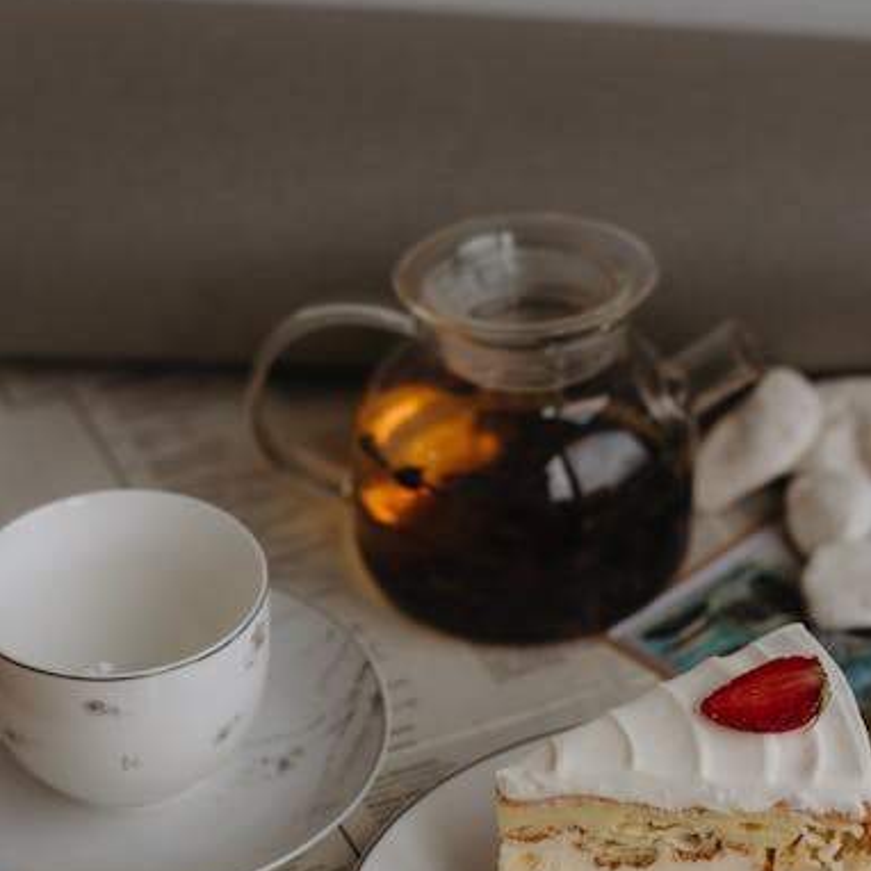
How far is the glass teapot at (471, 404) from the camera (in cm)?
81.8
